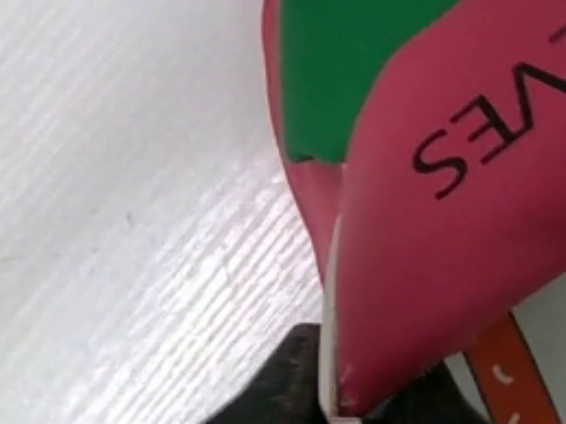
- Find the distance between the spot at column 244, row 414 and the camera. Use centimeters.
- 10.2 cm, roughly.
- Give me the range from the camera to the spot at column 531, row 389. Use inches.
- The camera is 5.8 in from the spot at column 531, row 389.
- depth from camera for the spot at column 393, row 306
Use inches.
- About 4.6 in from the camera.
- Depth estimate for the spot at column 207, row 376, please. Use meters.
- Approximately 0.191 m.
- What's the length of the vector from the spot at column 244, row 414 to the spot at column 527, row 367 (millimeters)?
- Best guess: 66 mm.
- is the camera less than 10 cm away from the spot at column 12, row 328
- No.
